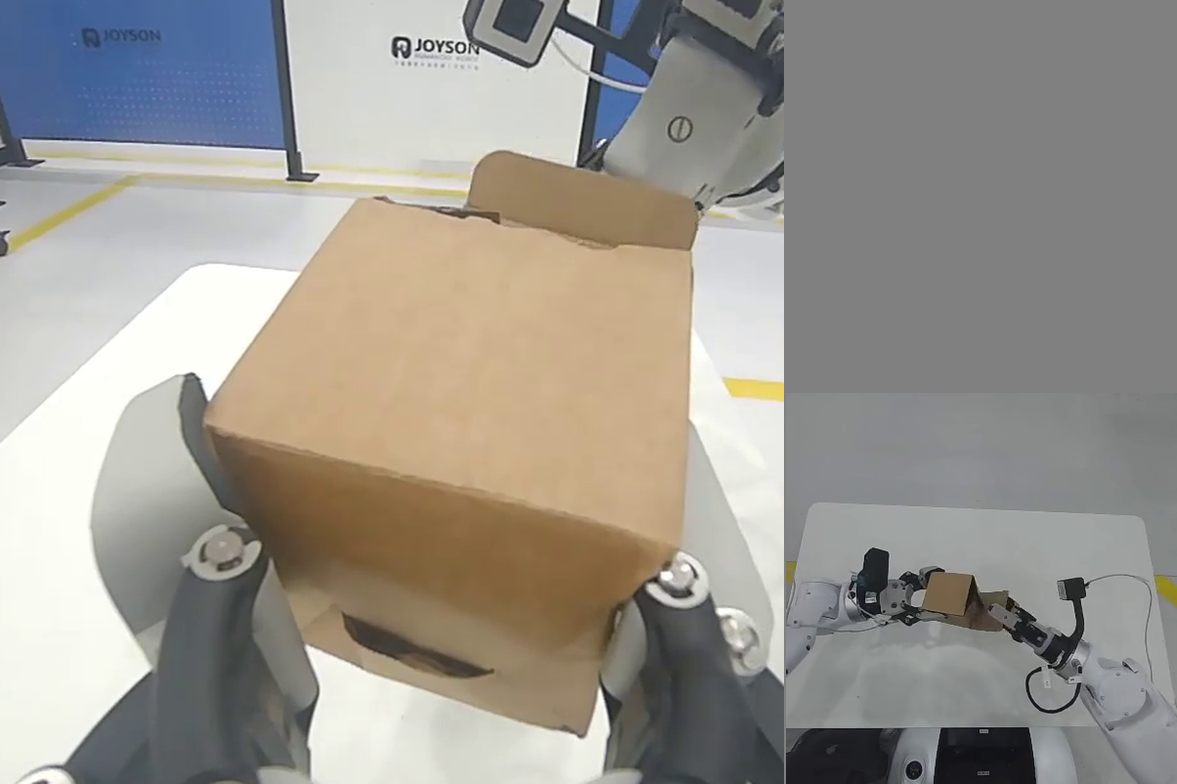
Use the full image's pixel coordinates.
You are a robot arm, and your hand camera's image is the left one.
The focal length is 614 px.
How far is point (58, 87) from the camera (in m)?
2.96
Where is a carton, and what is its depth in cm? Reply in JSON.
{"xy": [466, 404], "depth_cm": 9.8}
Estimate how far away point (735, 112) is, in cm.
20.3
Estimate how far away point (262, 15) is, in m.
2.70
